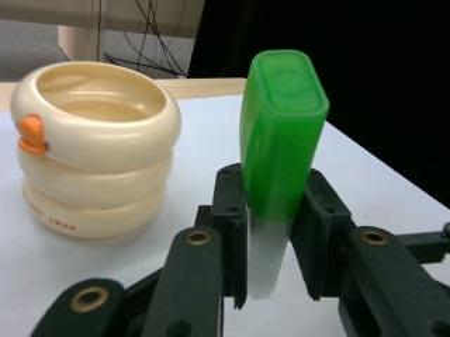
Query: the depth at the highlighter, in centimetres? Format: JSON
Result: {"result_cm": 7.1}
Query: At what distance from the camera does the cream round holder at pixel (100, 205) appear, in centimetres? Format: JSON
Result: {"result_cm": 20.2}
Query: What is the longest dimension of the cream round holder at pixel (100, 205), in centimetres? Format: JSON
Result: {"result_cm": 12.9}
